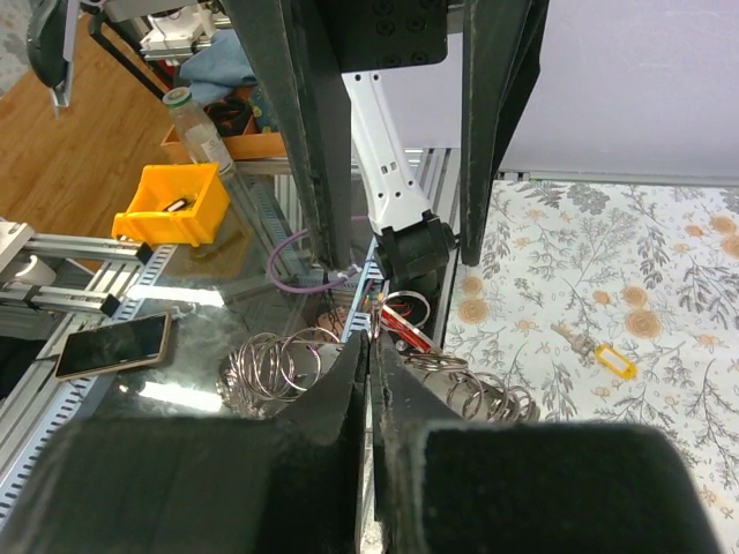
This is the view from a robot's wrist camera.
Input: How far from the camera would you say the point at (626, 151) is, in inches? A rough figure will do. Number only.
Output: 28
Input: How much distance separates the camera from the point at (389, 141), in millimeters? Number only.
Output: 454
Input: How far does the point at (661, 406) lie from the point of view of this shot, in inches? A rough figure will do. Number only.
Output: 19
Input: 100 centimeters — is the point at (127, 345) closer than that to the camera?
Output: yep
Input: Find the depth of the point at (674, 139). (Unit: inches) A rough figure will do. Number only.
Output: 26
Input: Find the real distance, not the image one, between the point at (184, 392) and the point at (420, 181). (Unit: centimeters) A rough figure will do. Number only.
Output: 48
